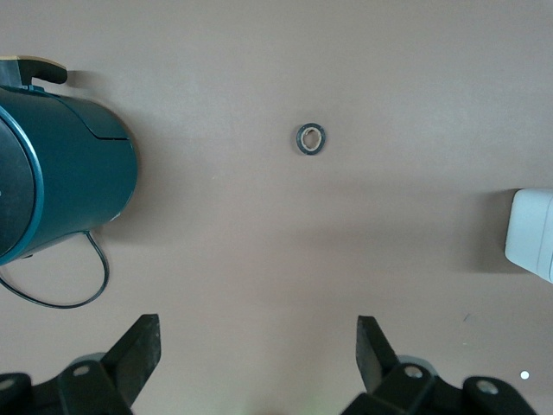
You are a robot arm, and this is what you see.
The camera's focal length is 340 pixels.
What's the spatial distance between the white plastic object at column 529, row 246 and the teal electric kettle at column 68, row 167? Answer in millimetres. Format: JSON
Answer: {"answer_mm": 715}
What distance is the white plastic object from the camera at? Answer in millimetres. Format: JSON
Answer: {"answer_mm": 566}
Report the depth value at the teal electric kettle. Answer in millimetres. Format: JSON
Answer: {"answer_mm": 414}
